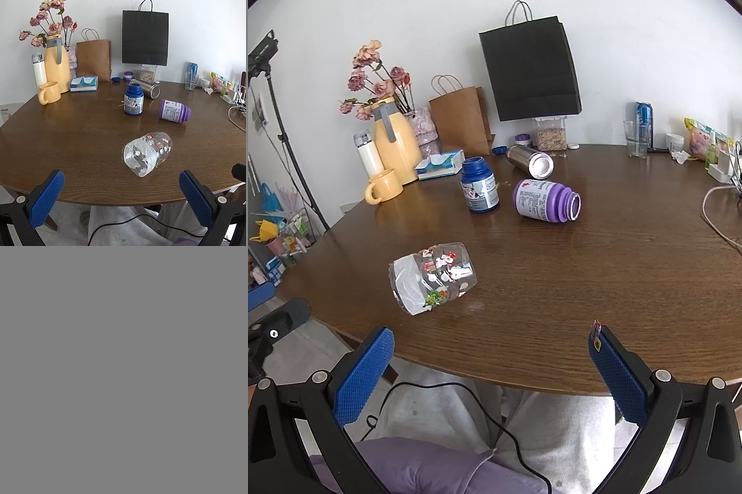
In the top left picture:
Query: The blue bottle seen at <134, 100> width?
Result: ~6.1 cm
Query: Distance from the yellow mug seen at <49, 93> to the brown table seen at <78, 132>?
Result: ~28.1 cm
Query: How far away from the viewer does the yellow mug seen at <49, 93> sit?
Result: ~50.6 cm
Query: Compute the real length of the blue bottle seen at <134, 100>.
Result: ~10.5 cm
